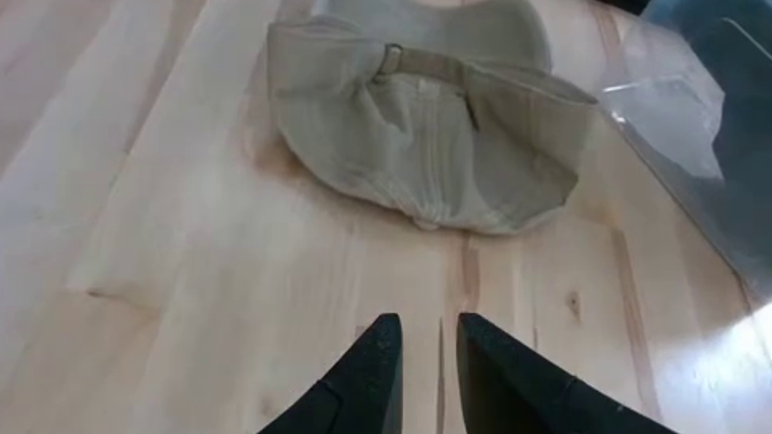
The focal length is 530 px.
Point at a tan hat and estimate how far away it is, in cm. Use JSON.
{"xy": [429, 118], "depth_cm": 33.4}
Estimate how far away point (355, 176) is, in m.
0.285
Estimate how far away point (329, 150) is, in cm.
29.2
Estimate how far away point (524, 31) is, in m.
0.351
